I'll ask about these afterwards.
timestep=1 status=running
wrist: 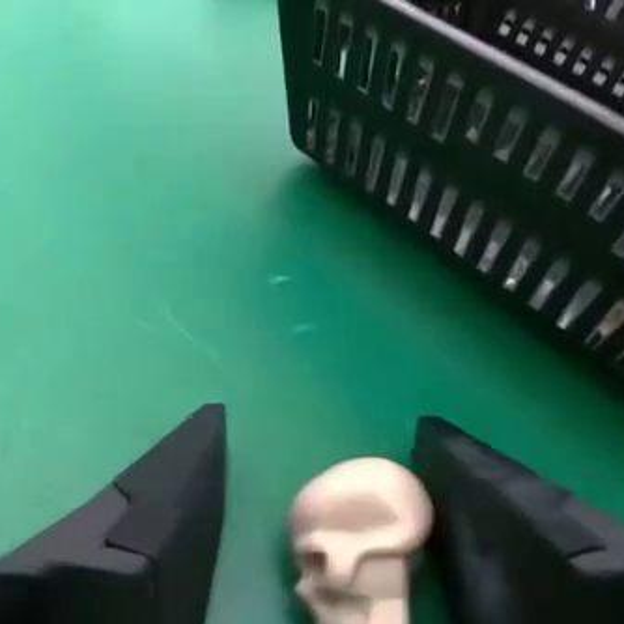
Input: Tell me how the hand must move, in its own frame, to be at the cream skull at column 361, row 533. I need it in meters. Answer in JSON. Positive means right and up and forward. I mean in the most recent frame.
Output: {"right_m": 0.005, "up_m": -0.002, "forward_m": -0.023}
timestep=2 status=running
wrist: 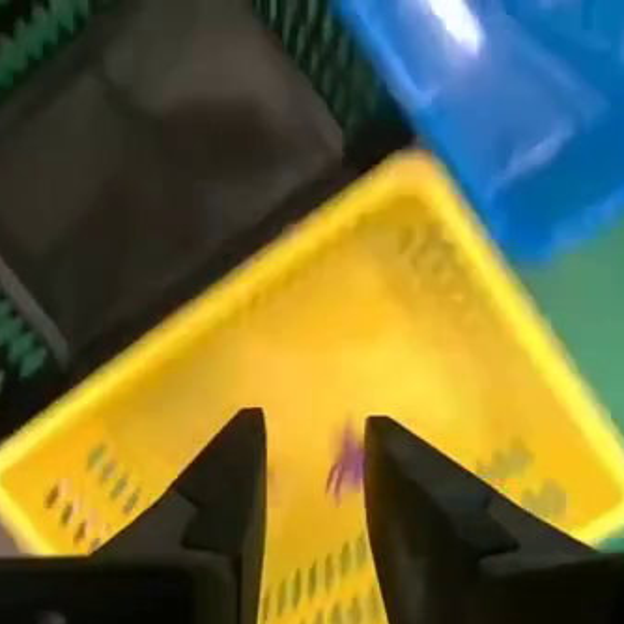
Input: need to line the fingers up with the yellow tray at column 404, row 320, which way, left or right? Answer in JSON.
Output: {"estimate": "right"}
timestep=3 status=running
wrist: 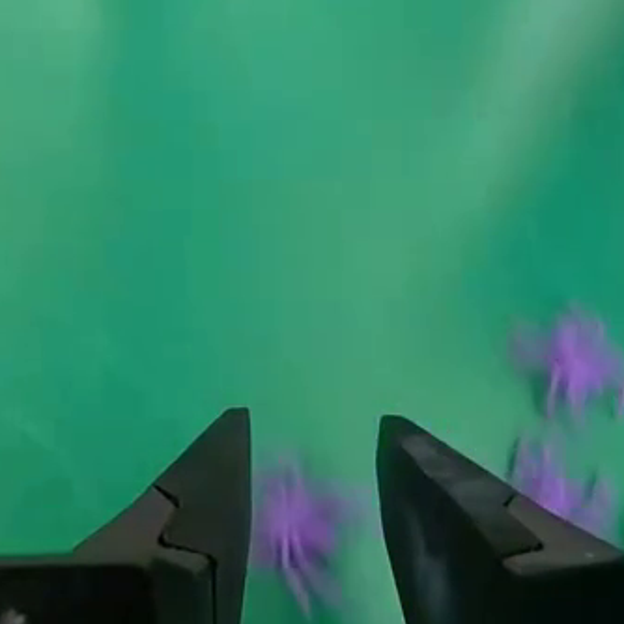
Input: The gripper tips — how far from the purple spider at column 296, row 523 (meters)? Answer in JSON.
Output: {"estimate_m": 0.040}
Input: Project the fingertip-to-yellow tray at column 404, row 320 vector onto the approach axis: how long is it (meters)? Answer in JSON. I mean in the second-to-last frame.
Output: {"estimate_m": 0.100}
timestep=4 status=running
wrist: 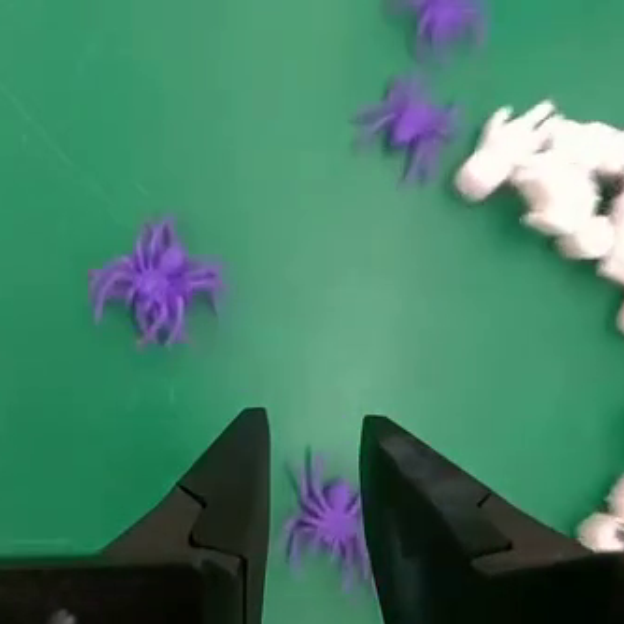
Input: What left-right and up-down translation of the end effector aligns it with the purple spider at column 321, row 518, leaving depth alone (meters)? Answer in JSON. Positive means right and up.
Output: {"right_m": 0.007, "up_m": -0.040}
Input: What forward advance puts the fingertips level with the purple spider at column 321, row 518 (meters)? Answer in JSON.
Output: {"estimate_m": 0.031}
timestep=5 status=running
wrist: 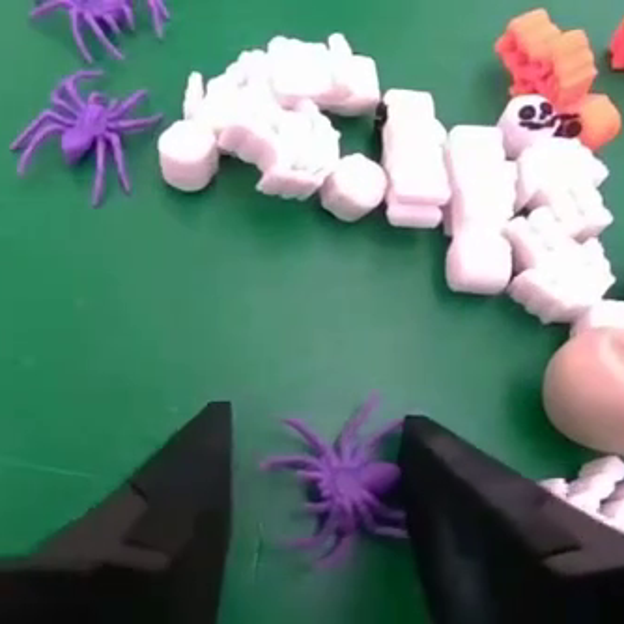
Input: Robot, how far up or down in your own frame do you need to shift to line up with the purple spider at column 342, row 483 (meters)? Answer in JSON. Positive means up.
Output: {"up_m": -0.007}
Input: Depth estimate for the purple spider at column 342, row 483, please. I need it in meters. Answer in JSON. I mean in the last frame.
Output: {"estimate_m": 0.109}
